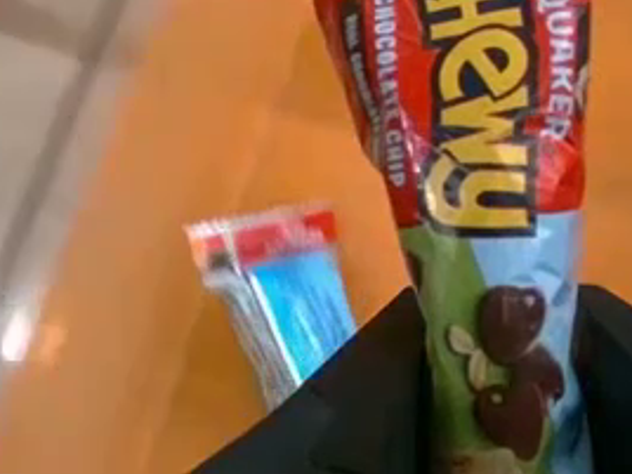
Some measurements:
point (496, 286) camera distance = 7.8 cm
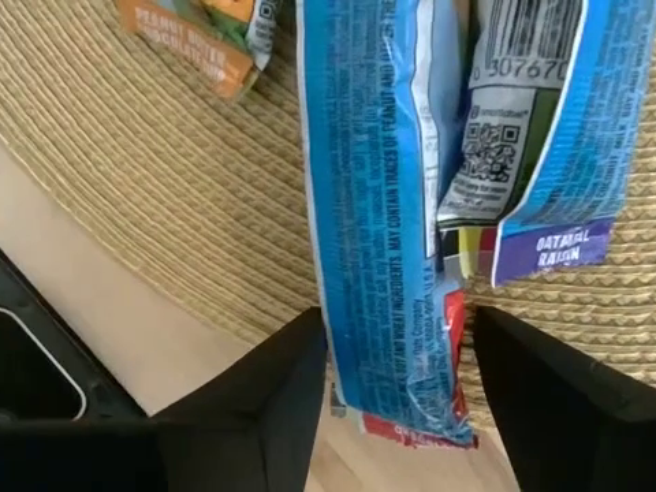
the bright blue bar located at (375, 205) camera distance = 8.1 cm
